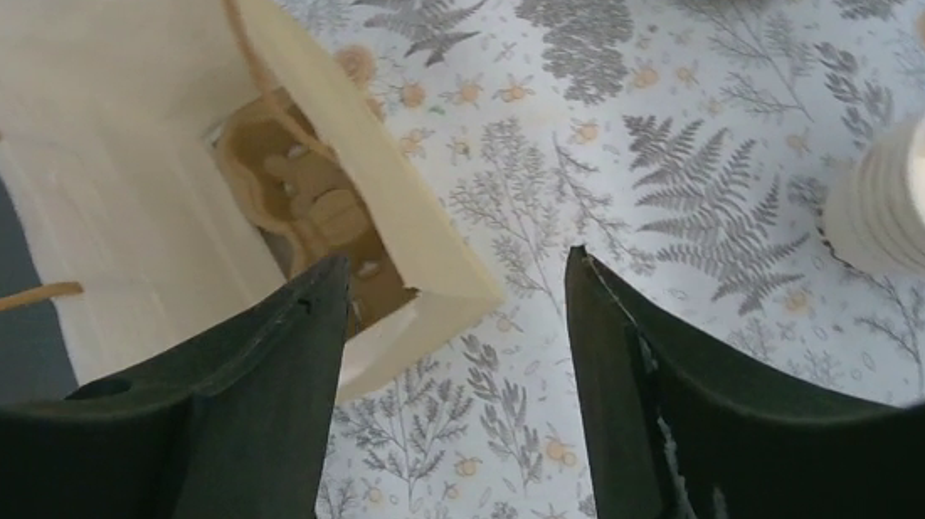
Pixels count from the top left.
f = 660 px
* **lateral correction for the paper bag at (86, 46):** Left
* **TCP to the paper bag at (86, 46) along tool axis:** 17 centimeters
